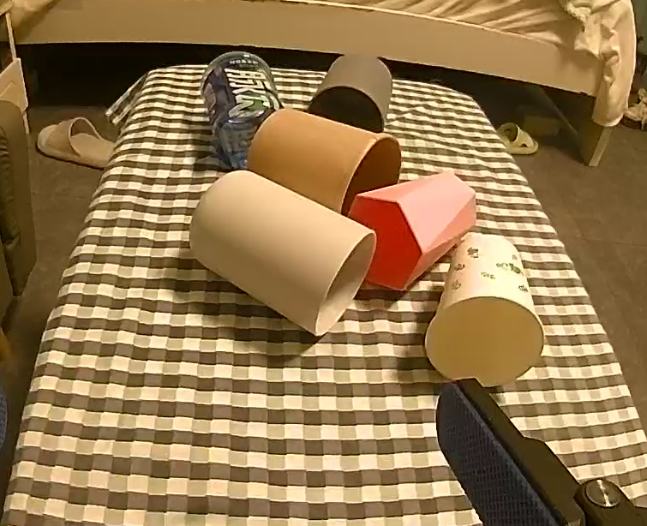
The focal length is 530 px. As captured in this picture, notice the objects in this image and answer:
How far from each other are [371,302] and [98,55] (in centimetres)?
154.6

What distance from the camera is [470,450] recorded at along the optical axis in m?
0.101

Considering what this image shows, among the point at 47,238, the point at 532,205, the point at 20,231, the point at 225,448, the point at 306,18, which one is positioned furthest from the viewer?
the point at 306,18

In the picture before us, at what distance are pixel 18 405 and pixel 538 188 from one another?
4.655 feet

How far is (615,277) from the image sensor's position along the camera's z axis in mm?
1236

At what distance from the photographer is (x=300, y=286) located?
11.59 inches

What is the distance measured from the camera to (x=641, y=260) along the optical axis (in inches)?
51.52

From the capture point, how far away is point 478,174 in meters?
0.493

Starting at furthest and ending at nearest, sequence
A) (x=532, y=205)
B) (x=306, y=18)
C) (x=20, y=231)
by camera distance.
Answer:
(x=306, y=18)
(x=20, y=231)
(x=532, y=205)

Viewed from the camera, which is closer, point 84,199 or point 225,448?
point 225,448

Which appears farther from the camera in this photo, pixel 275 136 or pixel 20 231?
pixel 20 231

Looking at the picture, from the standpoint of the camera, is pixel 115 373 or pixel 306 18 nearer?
pixel 115 373

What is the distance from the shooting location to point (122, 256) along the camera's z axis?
0.345 metres

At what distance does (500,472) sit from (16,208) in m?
0.761

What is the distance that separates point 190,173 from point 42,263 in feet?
2.339

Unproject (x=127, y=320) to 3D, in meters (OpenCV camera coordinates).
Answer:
(-0.120, 0.037, 0.308)

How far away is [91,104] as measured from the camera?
1.404m

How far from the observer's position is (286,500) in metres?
0.248

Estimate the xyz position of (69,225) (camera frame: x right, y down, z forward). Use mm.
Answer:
(-551, -79, 1056)

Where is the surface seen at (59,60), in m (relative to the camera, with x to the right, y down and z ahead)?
(-0.845, -0.668, 1.476)

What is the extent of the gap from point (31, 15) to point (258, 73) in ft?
3.491

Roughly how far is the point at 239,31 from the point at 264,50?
12.8 centimetres

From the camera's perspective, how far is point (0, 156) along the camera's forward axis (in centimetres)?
60.0
